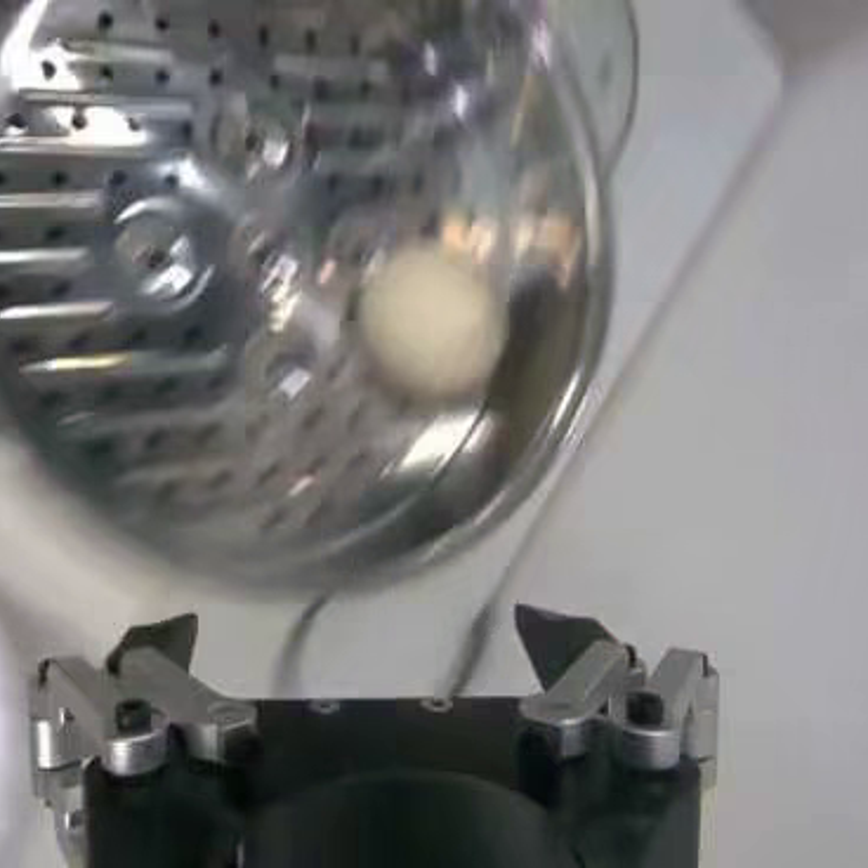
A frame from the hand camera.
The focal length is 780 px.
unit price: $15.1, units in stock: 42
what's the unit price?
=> the unit price is $15.1.
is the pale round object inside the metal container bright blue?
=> no, it's cream coloured
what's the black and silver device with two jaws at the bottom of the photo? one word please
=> gripper
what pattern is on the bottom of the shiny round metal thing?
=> rows of small holes and ridges
For my lab report, what is the width of the item at (425, 314)? No need to be exact.
=> Approximately 6 cm.
